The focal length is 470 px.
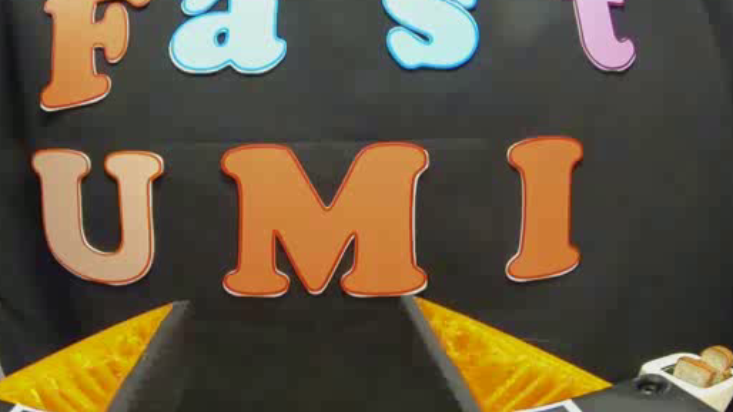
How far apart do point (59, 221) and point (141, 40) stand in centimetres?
47.5

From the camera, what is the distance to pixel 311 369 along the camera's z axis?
79.1 centimetres

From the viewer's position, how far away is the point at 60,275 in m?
0.819

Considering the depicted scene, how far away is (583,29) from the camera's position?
2.624 feet

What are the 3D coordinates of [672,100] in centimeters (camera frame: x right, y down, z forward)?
(65.3, -19.7, 77.9)

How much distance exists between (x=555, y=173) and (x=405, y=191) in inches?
10.80

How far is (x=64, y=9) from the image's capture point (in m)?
0.778

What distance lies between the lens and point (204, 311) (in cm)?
78.7

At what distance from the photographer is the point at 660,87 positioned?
78.3 centimetres

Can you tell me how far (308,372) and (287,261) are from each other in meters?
0.248

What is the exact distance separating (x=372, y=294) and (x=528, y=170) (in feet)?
1.169

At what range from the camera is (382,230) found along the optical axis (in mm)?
764

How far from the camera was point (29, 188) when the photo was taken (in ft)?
2.714

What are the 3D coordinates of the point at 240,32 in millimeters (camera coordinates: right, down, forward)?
(-238, -375, 786)

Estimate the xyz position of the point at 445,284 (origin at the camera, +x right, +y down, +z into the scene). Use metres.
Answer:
(0.138, 0.156, 0.771)

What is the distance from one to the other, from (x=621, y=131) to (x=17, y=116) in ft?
4.202

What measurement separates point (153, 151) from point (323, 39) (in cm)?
40.3

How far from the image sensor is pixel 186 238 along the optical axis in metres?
0.777
